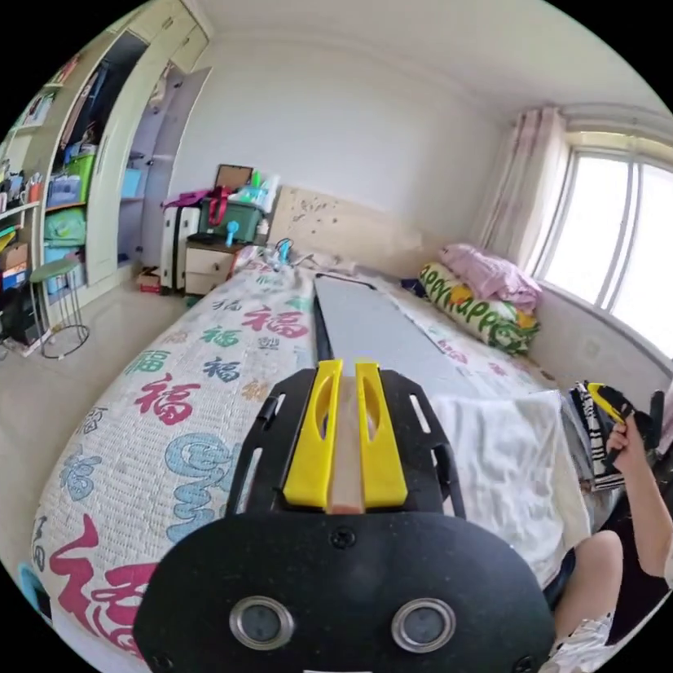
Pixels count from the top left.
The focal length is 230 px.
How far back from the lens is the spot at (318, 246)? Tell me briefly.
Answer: The depth is 7.8 ft.
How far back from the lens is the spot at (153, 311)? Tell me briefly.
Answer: The depth is 5.6 ft.
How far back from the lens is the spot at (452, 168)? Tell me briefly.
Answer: The depth is 7.0 ft.
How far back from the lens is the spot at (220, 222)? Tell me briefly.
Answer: The depth is 6.2 ft.
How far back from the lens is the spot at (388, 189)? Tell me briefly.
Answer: The depth is 7.4 ft.
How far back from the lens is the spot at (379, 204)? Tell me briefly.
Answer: The depth is 7.6 ft.
